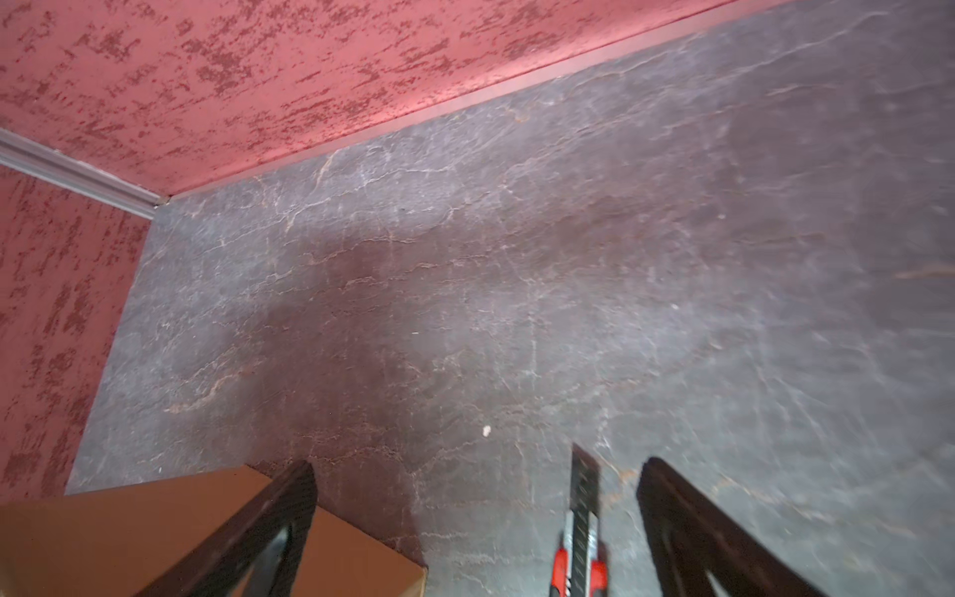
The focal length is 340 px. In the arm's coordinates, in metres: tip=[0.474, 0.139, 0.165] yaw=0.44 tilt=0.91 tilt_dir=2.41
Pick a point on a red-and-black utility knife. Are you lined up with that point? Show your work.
Red-and-black utility knife: pixel (584, 517)
Where the gripper would land if it went straight down: (570, 445)
Gap right in the image ≈ 0.005 m
Gap up in the image ≈ -0.036 m
Image right, in the arm's axes = (cos(yaw), sin(yaw)) = (cos(0.44), sin(0.44)) = (0.905, 0.426)
Image up, in the arm's axes = (-sin(yaw), cos(yaw)) = (-0.426, 0.905)
Move = gap right × image right + gap up × image up = 0.005 × (0.905, 0.426) + (-0.036) × (-0.426, 0.905) = (0.020, -0.030) m
New position = tip + move = (0.474, 0.139) + (0.020, -0.030) = (0.494, 0.109) m
Length of the move = √(0.020² + (-0.030)²) = 0.036 m
Lined up (within 0.02 m)? 0.036 ≥ 0.02, so no
